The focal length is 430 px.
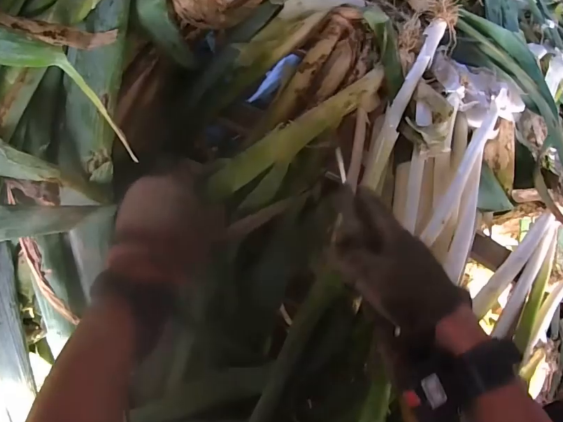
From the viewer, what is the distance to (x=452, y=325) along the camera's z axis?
307 millimetres

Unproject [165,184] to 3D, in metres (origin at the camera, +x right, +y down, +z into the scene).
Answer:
(-0.098, -0.024, 0.357)

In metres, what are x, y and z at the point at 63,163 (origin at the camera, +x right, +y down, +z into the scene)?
(-0.179, -0.044, 0.322)

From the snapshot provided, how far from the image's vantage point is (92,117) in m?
0.330

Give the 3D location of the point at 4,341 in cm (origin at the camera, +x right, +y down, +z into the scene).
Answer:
(-24.1, 10.8, 30.3)

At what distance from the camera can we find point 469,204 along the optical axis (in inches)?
19.45

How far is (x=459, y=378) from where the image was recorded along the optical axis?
0.302 m

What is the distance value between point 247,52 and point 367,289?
355 mm

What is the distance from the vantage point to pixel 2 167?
0.878ft

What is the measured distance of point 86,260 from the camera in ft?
1.169

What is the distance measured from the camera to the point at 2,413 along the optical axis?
357 millimetres

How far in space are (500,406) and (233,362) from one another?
27.5cm

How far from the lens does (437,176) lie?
51.4 centimetres

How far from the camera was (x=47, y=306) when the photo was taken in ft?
1.110
